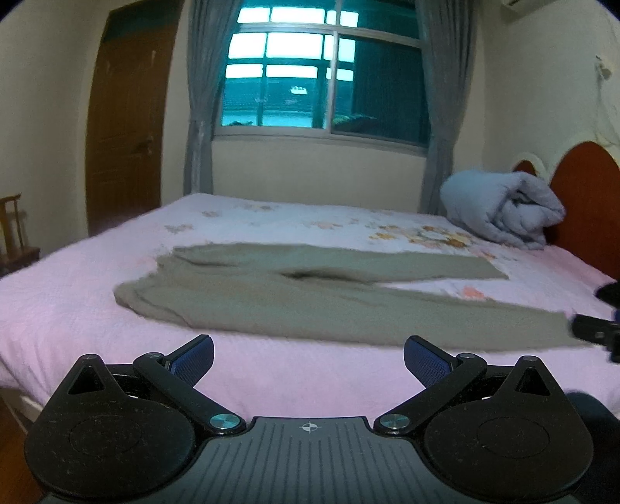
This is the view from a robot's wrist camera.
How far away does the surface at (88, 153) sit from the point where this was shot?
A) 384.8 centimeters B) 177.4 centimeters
B
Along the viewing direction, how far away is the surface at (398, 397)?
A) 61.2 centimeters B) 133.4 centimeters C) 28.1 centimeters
C
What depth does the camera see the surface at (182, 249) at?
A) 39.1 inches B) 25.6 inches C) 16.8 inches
B
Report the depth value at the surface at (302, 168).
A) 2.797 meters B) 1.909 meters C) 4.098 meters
B
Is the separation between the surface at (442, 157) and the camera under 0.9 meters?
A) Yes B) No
B
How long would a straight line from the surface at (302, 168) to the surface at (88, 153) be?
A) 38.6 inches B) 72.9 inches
B
